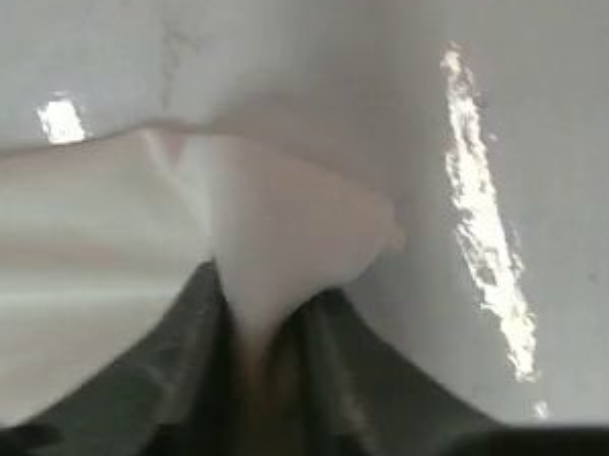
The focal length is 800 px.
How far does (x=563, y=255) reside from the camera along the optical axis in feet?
0.488

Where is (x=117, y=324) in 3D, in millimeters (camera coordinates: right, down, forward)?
(-36, 18, 153)

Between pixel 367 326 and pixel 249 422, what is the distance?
0.094 feet

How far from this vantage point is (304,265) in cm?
13.1

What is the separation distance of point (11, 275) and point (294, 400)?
0.060 m

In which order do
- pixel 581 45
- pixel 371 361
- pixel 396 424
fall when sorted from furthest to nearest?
pixel 581 45 → pixel 371 361 → pixel 396 424

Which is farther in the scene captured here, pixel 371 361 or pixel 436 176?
pixel 436 176

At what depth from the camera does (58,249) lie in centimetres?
14.6

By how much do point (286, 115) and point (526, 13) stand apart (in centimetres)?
4.5

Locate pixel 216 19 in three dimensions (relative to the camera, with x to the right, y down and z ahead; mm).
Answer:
(-15, -37, 138)

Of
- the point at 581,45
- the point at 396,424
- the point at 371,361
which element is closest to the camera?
the point at 396,424

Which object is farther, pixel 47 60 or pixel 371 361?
pixel 47 60

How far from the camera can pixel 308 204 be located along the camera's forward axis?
14.0cm

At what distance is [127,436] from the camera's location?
78 mm

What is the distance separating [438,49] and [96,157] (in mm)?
64

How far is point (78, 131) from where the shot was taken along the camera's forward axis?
0.479ft

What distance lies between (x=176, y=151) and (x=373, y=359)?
0.060 meters

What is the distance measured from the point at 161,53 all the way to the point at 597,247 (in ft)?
0.284

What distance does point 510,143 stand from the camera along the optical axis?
14.2cm

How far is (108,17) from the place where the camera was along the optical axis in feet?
0.455

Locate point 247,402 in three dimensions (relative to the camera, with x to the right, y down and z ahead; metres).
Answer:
(-0.009, 0.027, 0.127)

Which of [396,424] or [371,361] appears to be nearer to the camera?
[396,424]

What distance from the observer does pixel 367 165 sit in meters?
0.145
